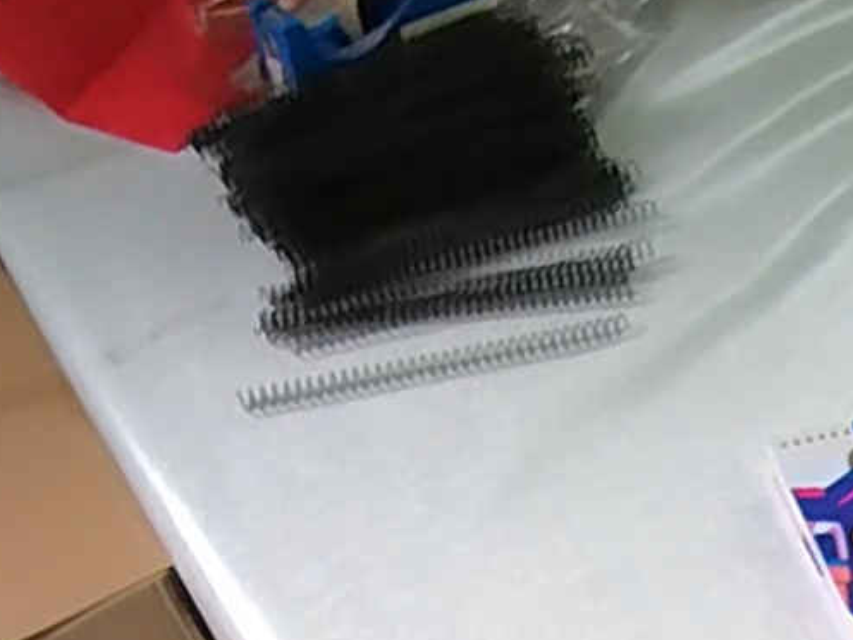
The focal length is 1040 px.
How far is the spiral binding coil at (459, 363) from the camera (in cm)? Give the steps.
Endpoints: (240, 408), (630, 326)
Physical span: about 21.5 cm
Span in pixels = sqrt((630 - 240)^2 + (408 - 326)^2) = 399 px
Depth = focal length * physical span / span in pixels = 1040 * 21.5 / 399 = 56.0 cm
